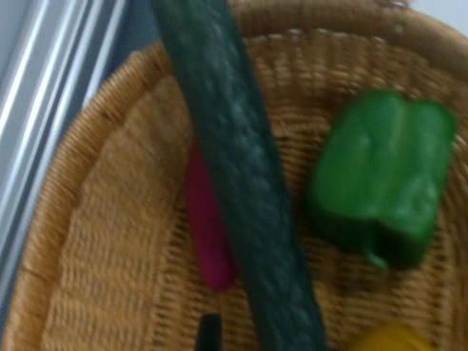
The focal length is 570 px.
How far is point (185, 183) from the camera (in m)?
0.324
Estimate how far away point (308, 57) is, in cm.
32.0
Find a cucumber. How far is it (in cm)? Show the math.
Position in the image: (201, 38)
Opposite edges: (221, 216), (287, 196)
Span in pixels = √((287 − 221)² + (216 − 196)²) = 69 px
Actual span ≈ 3.2 cm
Distance = focal length × actual span ÷ span in pixels = 570 × 3.2 ÷ 69 = 26.4 cm
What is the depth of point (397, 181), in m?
0.261
